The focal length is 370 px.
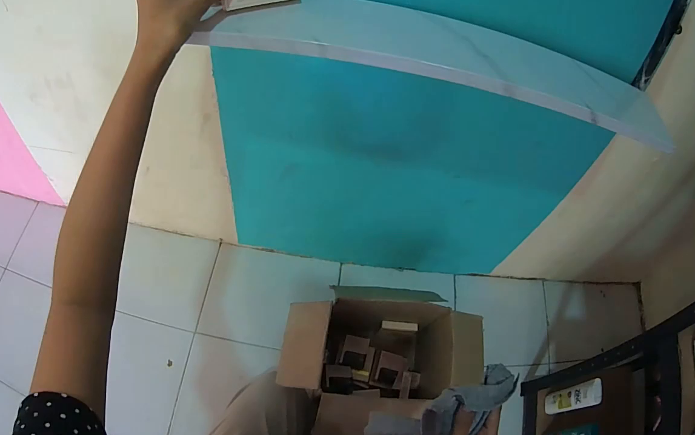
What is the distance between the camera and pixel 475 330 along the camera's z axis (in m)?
0.686

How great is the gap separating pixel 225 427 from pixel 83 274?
434mm

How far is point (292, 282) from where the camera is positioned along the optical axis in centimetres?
87.7

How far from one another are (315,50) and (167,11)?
13.6 cm

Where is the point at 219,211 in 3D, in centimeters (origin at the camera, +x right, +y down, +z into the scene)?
(-27.3, -1.1, 77.0)

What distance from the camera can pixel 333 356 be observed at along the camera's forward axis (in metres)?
0.748

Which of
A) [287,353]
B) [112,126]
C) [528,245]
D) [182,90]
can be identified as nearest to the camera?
[112,126]

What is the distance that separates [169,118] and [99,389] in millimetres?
462

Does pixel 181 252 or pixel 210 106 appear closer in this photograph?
pixel 210 106

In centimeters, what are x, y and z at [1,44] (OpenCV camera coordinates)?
(-58.0, -29.0, 37.6)

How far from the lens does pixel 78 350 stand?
0.191 metres

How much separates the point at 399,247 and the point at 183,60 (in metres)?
0.607

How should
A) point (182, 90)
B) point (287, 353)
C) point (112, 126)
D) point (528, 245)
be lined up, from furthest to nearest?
point (528, 245)
point (287, 353)
point (182, 90)
point (112, 126)

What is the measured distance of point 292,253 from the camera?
2.951 ft

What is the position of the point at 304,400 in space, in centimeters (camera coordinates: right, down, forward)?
(-6.6, 34.7, 64.3)

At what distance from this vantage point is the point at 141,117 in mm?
249

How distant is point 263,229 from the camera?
32.30 inches

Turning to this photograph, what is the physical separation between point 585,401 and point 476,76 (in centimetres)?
70.9

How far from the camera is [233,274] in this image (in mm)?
854

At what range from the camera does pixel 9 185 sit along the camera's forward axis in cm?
77.4

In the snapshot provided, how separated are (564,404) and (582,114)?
651 millimetres

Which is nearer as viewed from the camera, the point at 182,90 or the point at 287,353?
the point at 182,90
